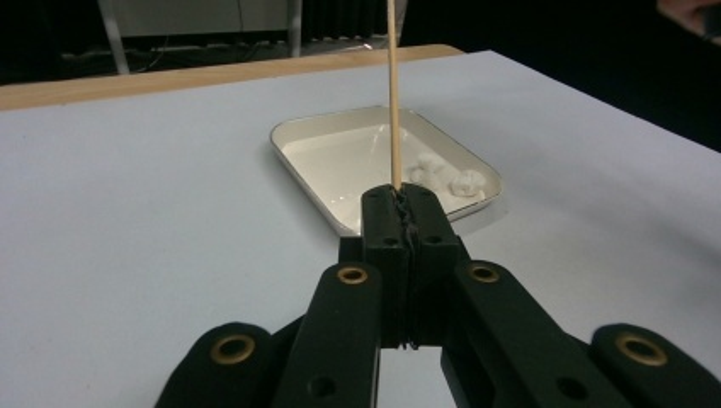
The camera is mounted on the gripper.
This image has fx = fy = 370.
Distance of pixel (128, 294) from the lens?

That's 19.3 cm.

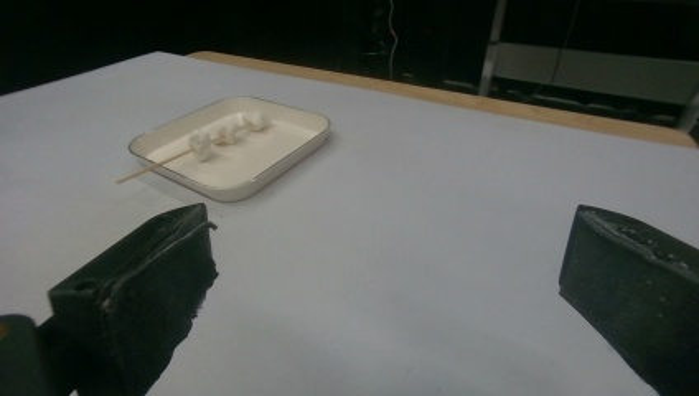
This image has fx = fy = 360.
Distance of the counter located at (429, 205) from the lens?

That's 27.6 cm.

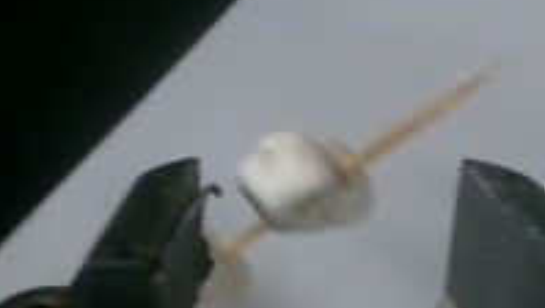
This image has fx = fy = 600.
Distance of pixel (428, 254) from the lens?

That's 25.1 cm.

